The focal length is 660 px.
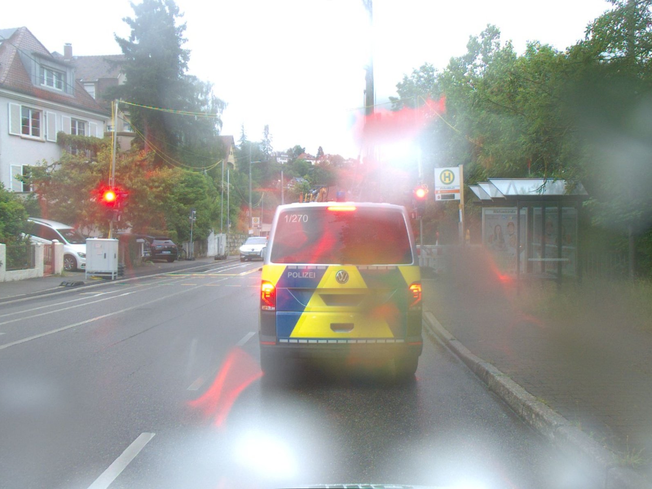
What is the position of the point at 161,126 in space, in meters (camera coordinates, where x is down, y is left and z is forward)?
(-7.74, 11.34, 45.22)

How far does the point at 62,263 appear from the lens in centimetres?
2342

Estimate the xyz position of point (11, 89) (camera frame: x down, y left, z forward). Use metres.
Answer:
(-7.55, 16.04, 33.49)

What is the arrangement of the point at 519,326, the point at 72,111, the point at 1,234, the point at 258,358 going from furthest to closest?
1. the point at 72,111
2. the point at 1,234
3. the point at 519,326
4. the point at 258,358

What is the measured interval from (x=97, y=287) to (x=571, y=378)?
16401 millimetres

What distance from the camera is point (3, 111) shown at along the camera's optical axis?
33.7 metres

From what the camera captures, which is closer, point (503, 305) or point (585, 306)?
point (585, 306)

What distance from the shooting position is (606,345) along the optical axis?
9.14 metres

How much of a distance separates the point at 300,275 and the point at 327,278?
304 millimetres

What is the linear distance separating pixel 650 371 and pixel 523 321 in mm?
4201

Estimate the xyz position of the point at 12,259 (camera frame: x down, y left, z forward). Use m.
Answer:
(0.45, 9.72, 20.42)

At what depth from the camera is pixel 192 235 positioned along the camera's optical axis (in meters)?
40.2

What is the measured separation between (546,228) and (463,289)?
8.70 feet

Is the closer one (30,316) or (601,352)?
(601,352)

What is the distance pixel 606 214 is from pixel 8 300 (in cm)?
1564

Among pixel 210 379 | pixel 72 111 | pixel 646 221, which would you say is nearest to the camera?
pixel 210 379

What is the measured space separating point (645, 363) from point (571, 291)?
5.52 m

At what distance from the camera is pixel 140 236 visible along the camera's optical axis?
34.4 m

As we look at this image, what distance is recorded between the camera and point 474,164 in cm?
2677

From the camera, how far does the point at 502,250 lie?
1905cm

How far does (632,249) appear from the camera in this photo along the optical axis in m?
19.7

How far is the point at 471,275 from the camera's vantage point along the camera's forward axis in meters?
22.4

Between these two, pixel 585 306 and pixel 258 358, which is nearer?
pixel 258 358
